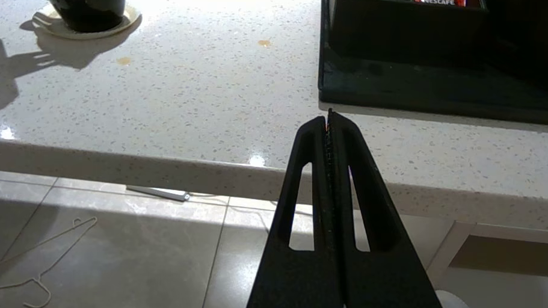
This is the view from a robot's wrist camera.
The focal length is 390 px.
camera to point (14, 228) distance pls
Round it. Write numbers in words.
=> one hundred twenty-six centimetres
In this picture, how far from the camera is point (183, 249)? Round it. Write numbers in words.
=> one hundred twenty-two centimetres
Tell me how far into the scene point (7, 272) sits, measured from the camera. Round it. Write numbers in words.
=> one hundred seventeen centimetres
More than 20 centimetres between the camera and point (103, 105)? Yes or no?
=> yes
Please estimate how far point (14, 228) lies from point (103, 105). Round it. Write numbers in words.
=> one hundred sixteen centimetres
Is point (520, 82) or is point (234, 233) the farther one from the camera?
=> point (234, 233)
